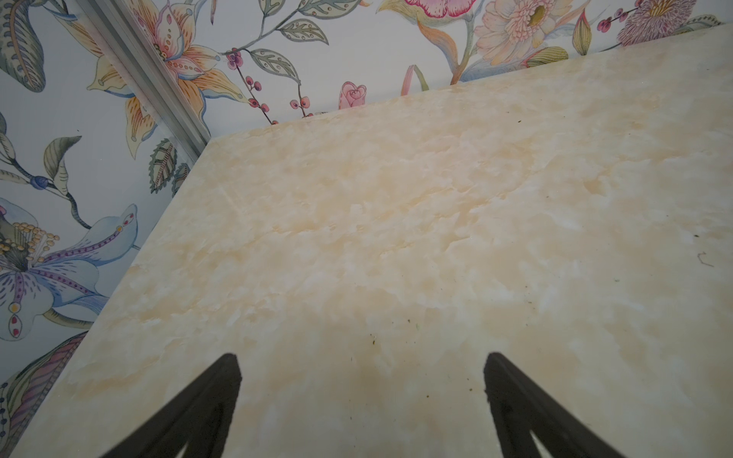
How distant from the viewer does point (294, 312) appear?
0.204m

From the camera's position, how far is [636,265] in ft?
0.584

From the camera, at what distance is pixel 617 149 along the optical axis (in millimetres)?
252

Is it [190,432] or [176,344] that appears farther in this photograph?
[176,344]

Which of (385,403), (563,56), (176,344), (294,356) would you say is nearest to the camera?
(385,403)

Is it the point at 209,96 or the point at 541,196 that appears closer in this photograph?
the point at 541,196

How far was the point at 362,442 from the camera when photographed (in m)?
0.144

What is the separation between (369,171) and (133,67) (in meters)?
0.356

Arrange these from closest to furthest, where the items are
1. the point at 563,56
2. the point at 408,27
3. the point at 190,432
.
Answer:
the point at 190,432 → the point at 408,27 → the point at 563,56

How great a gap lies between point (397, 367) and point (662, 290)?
0.581 ft

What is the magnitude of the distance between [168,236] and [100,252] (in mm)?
77

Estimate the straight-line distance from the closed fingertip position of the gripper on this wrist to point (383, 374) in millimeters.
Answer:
81

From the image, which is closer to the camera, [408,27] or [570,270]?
[570,270]

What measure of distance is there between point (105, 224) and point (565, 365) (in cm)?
45.3

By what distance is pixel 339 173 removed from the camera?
1.020ft

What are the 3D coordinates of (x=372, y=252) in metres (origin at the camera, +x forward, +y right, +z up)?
(0.227, 0.009, -0.024)

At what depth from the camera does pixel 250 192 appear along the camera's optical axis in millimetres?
320

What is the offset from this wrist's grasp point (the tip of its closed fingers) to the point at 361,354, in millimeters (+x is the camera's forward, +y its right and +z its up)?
(79, -1, -33)

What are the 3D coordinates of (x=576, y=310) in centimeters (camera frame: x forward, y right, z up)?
(16.6, 13.9, -5.3)

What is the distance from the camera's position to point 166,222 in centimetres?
31.3

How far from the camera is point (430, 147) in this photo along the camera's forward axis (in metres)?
0.310

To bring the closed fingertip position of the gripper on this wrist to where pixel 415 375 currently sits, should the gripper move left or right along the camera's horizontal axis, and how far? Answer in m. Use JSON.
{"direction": "right", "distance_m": 0.032}

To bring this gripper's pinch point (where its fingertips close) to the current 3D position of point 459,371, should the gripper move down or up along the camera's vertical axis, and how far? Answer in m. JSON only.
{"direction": "down", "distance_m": 0.035}

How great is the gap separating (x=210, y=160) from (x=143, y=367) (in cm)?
28.5

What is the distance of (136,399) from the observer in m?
0.182

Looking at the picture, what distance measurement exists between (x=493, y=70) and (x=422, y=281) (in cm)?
37.4

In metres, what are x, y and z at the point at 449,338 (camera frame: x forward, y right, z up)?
(0.170, 0.058, -0.072)
